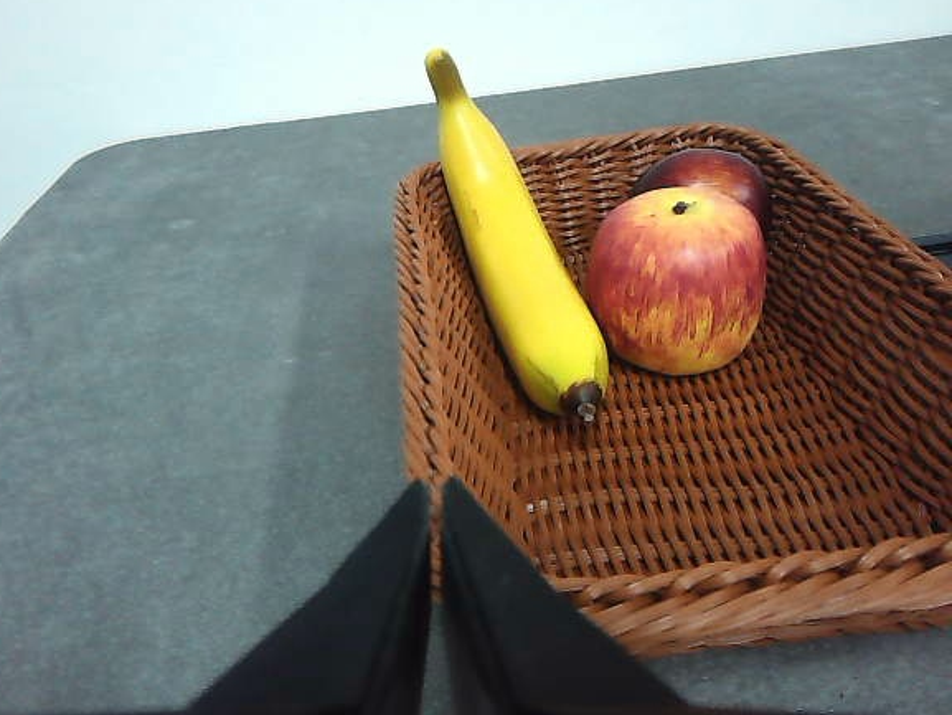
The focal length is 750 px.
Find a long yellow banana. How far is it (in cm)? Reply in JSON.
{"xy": [515, 256], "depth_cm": 32.0}
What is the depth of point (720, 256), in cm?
27.8
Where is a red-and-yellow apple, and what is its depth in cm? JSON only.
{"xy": [677, 279], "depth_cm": 27.9}
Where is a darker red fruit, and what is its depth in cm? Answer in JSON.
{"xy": [703, 175], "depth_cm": 33.1}
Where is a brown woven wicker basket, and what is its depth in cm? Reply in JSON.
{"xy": [822, 587], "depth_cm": 16.9}
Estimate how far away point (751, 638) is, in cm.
21.2
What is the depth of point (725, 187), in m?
0.325
